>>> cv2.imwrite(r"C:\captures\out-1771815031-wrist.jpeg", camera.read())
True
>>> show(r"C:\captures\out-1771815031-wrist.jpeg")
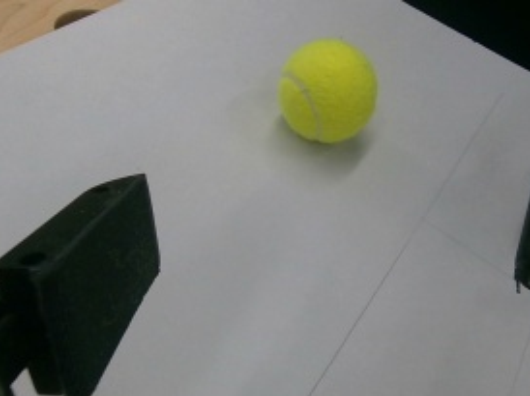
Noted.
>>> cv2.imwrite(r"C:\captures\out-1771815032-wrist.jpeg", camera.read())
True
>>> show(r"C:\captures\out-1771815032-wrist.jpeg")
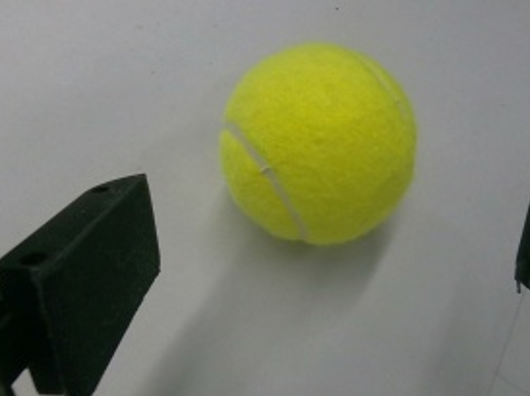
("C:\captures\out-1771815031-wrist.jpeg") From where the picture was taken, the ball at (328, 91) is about 0.26 metres away.
